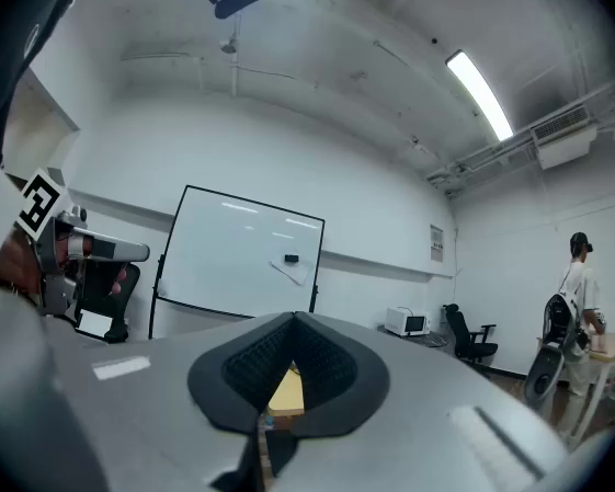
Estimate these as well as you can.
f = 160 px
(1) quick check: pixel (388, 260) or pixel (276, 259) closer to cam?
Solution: Pixel (276, 259).
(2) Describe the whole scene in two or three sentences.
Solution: A wide-angle view shows a white-walled room with a large whiteboard on a stand and a lit ceiling light. A dark gripper is in the foreground, with a white microwave and a black office chair further back. A person in light clothing stands at the right near a table.
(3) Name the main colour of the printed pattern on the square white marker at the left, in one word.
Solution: Black
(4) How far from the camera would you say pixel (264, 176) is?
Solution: 1.5 m.
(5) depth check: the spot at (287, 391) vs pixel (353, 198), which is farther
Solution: Pixel (353, 198).
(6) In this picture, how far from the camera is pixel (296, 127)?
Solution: 1.7 m.
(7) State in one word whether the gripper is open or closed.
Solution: Open
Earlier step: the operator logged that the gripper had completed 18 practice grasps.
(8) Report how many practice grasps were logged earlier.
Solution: The operator logged 18 practice grasps.
